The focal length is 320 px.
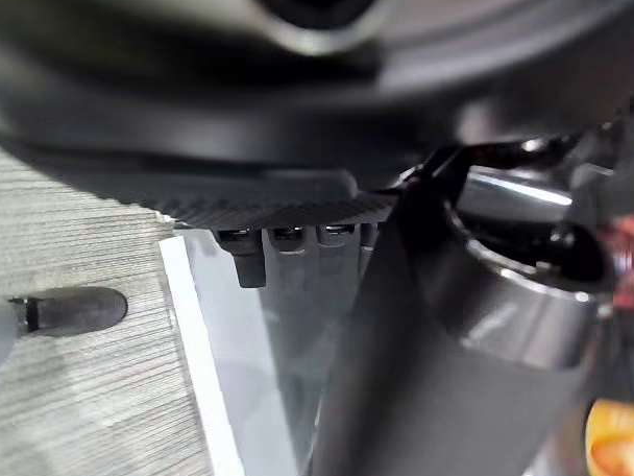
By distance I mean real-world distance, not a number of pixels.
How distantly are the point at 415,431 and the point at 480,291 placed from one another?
1.21 inches

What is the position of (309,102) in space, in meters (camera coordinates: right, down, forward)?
(-0.001, -0.020, 0.050)

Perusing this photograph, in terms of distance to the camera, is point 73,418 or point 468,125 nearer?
point 468,125

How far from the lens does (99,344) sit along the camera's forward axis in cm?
53.4

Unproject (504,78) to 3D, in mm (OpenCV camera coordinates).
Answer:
(26, -22, 44)

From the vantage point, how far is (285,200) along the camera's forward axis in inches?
2.82

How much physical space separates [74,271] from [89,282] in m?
0.027

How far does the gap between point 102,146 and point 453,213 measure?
0.060m

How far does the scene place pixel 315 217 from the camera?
0.282 ft

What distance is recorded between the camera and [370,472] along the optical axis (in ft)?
0.218

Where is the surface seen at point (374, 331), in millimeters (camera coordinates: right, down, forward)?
(12, 19, 63)

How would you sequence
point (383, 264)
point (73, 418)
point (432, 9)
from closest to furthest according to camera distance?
point (432, 9) < point (383, 264) < point (73, 418)

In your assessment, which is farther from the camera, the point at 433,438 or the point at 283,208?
the point at 283,208

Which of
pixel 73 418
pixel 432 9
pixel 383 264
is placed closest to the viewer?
pixel 432 9

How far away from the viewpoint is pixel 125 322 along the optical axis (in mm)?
550

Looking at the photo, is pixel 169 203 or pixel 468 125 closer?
pixel 468 125

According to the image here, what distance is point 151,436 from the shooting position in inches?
21.43

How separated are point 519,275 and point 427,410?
30 millimetres

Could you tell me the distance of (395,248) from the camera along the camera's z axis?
2.37 inches

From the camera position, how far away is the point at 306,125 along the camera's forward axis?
52 millimetres

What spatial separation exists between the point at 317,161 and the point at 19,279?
648 mm

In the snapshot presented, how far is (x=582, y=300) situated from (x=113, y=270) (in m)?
0.641

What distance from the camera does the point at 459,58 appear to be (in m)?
0.044
